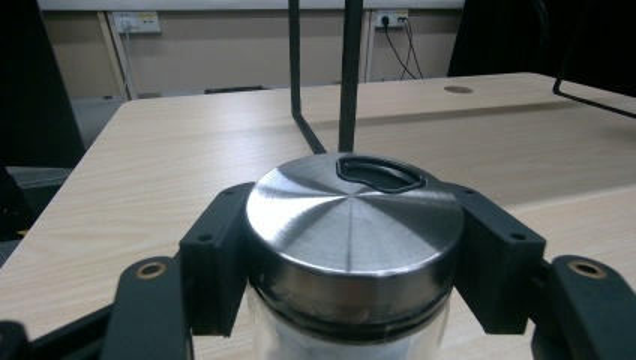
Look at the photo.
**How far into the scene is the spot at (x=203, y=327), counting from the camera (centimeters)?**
7.4 centimeters.

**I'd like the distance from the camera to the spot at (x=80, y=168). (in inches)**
12.8 inches.

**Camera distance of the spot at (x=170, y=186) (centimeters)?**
29.9 centimeters.

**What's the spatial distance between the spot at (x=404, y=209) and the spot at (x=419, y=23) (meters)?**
1.906 meters.

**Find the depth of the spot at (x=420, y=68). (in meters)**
1.844 meters.

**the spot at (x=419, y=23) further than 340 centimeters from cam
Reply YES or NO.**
NO.

